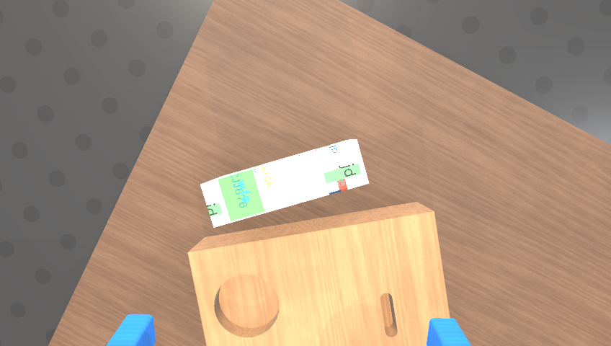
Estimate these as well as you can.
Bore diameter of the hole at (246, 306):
1 in
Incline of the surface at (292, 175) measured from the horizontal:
0°
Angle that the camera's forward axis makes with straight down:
5°
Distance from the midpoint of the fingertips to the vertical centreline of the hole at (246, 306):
1 in
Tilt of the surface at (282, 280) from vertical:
90°
